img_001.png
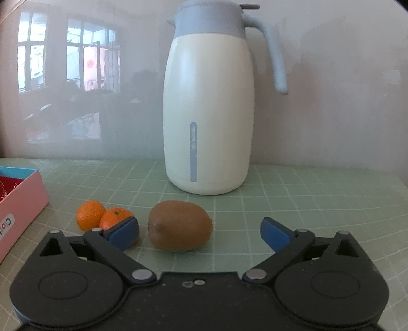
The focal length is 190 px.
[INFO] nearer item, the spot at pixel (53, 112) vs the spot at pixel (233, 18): the spot at pixel (233, 18)
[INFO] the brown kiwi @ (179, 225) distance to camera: 16.3 cm
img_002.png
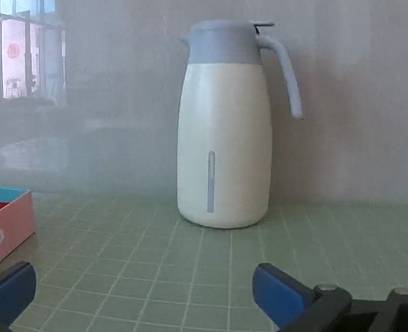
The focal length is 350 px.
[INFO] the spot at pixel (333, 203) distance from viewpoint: 56.9 cm
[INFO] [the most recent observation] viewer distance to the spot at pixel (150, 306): 29.3 cm
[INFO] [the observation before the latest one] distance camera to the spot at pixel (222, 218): 22.6 cm
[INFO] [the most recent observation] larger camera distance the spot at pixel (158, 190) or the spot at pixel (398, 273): the spot at pixel (158, 190)
